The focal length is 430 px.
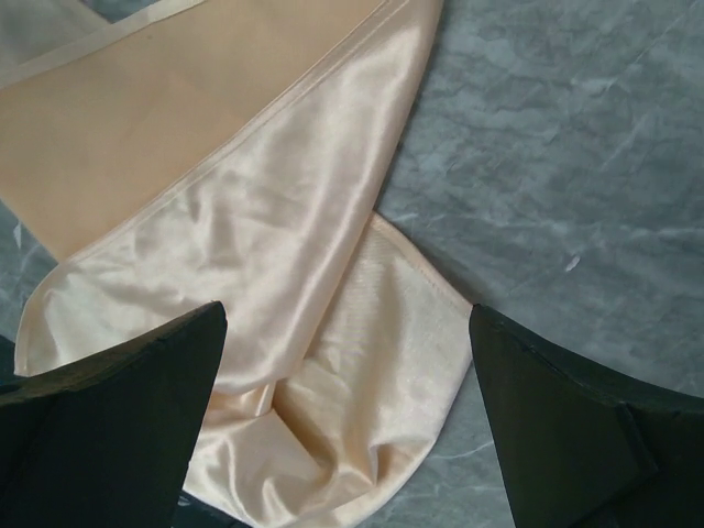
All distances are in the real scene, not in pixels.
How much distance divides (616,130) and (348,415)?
0.759 ft

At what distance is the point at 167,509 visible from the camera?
4.25 inches

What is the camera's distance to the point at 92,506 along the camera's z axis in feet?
0.261

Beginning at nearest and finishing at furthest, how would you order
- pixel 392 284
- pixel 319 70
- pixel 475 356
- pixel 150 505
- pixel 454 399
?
1. pixel 150 505
2. pixel 475 356
3. pixel 319 70
4. pixel 392 284
5. pixel 454 399

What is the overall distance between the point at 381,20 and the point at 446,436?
246mm

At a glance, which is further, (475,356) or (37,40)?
(37,40)

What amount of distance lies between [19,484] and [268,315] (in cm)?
21.7

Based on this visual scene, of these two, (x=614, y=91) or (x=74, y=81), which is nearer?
(x=614, y=91)

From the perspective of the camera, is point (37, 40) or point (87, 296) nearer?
point (37, 40)

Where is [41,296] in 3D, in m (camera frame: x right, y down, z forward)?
(-0.252, 0.027, 0.338)

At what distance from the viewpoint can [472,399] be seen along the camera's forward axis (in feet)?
0.876

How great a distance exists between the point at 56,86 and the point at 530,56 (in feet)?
0.879

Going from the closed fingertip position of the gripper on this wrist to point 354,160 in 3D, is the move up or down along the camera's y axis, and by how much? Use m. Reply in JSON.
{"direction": "up", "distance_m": 0.071}

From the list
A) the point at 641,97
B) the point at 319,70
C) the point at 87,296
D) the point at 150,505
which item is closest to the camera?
the point at 150,505

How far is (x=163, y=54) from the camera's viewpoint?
23.3 cm

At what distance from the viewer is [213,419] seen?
1.018 feet

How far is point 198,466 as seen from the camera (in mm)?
293

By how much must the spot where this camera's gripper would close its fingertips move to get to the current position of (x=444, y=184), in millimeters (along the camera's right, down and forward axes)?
(48, -58, 71)

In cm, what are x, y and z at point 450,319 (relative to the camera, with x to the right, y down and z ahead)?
(5.1, 3.3, 24.8)

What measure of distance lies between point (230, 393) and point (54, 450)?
0.860ft

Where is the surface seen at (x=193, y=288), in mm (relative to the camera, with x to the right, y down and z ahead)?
(-112, 18, 290)

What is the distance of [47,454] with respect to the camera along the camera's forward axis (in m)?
0.067

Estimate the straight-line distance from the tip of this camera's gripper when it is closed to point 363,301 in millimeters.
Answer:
110

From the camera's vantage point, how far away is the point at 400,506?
32.1 centimetres

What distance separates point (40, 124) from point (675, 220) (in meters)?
0.365

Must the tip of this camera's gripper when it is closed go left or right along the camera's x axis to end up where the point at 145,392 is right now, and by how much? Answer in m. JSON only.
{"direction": "left", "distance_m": 0.043}

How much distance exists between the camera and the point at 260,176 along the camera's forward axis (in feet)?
0.804
